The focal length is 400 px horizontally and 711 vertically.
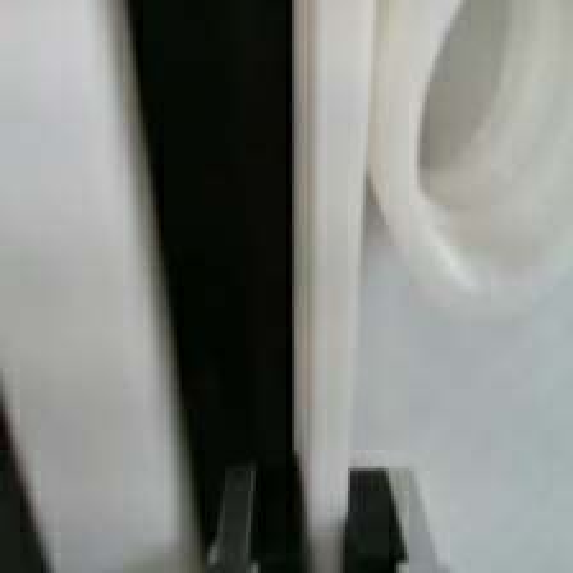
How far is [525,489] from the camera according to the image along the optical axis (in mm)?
163
